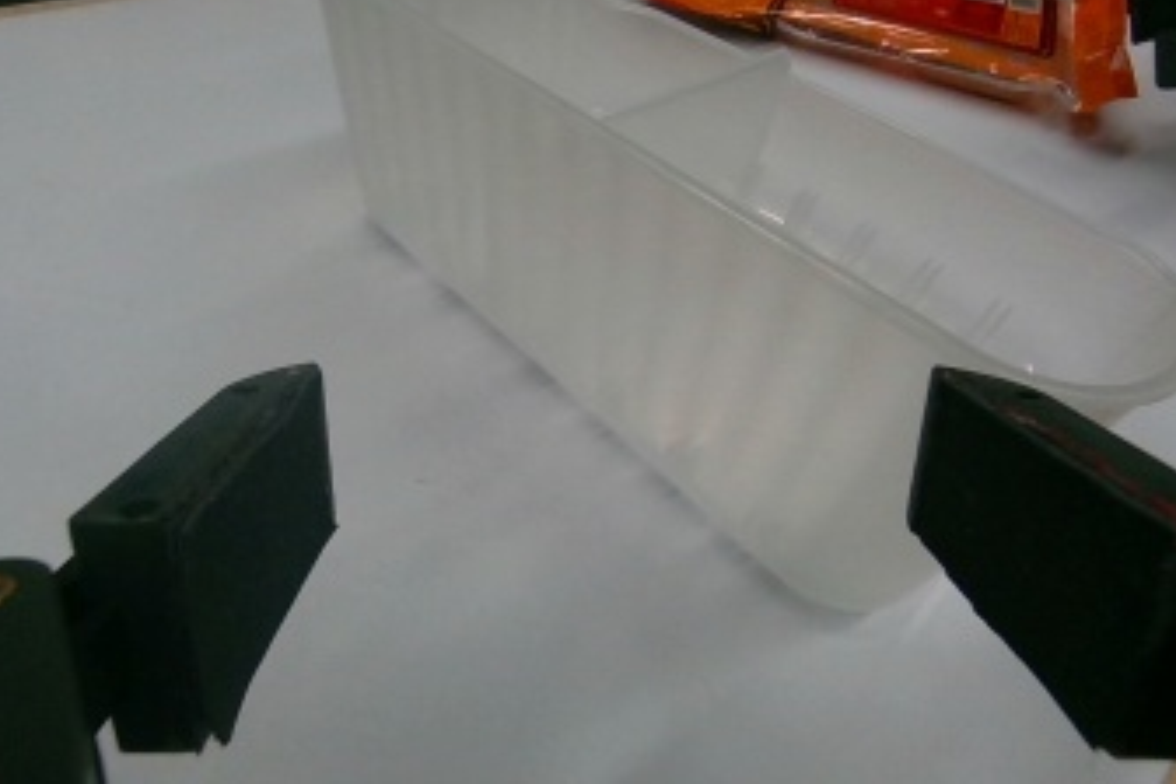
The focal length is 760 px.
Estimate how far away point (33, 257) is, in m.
0.25
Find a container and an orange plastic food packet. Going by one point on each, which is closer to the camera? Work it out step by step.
Container: pixel (736, 250), depth ~ 14.0 cm
Orange plastic food packet: pixel (1020, 43), depth ~ 39.2 cm
Compare the depths: 14.0 < 39.2
Answer: container
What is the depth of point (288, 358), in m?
0.23
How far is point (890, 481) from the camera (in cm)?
14.1
